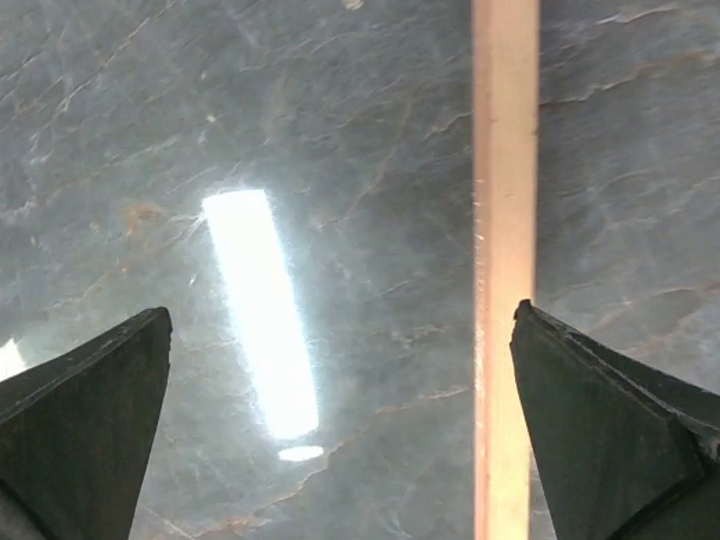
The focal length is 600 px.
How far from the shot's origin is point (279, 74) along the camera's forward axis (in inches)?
8.91

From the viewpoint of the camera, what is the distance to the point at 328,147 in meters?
0.23

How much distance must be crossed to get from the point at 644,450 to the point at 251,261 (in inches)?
7.29

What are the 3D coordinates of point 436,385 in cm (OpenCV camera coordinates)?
(3.1, 4.7, 24.5)

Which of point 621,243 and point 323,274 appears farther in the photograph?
point 323,274

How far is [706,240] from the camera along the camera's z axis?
0.698ft

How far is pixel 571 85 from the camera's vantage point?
0.21m

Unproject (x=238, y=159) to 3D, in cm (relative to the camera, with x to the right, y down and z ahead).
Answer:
(-4.9, -4.4, 23.8)

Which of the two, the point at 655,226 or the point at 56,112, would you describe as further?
the point at 56,112

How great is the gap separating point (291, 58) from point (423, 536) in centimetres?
20.6

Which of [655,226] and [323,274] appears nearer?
[655,226]

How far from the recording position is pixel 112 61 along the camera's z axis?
9.36 inches

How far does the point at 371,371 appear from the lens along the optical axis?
9.78 inches

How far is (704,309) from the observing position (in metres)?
0.22

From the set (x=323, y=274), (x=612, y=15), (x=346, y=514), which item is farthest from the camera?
(x=346, y=514)

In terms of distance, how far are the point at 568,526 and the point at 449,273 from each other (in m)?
0.13

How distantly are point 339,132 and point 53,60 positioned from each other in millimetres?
126

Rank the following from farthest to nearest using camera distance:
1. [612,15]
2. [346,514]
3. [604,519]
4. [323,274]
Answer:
[346,514] > [323,274] > [612,15] > [604,519]

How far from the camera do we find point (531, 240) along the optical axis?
0.22 m

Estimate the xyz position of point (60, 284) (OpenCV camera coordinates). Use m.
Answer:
(-0.136, 0.007, 0.268)

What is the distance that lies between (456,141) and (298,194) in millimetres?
64

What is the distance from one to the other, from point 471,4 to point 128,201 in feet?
0.52

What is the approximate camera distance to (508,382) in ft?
0.76
